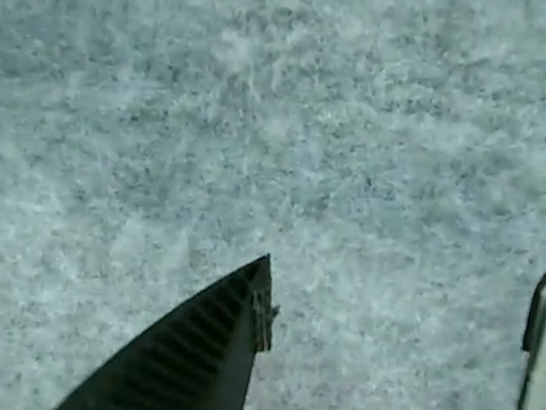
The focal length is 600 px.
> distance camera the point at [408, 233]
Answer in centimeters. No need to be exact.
13
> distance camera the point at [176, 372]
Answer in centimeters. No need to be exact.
10
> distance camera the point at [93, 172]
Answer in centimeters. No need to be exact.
13
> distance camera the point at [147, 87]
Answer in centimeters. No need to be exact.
12
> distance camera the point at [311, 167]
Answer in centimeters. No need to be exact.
12
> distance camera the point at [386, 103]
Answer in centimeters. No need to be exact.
12
